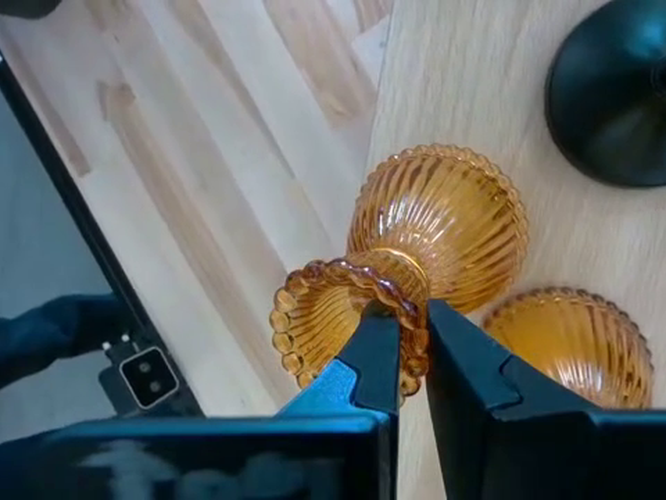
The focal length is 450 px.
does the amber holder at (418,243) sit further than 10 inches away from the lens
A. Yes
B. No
B.
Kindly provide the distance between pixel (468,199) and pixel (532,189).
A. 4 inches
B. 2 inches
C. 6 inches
B.
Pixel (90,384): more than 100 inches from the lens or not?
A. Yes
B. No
B.
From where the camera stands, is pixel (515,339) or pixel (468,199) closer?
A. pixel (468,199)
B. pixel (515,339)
A.
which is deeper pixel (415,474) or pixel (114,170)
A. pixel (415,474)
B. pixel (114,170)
B.
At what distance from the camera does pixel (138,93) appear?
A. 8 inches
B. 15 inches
B.
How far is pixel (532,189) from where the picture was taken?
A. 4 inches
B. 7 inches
B.
